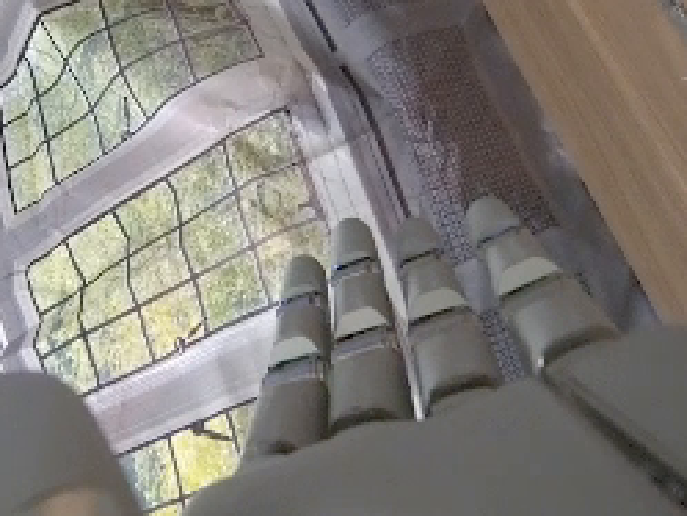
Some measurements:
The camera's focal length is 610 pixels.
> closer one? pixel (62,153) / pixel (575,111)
Pixel (575,111).
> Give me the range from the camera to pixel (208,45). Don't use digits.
Sixty-one centimetres.
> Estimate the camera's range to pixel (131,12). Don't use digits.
Sixty-four centimetres.
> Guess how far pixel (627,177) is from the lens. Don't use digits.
Forty-seven centimetres.
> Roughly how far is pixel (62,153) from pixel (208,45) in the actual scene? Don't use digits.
Twenty centimetres.
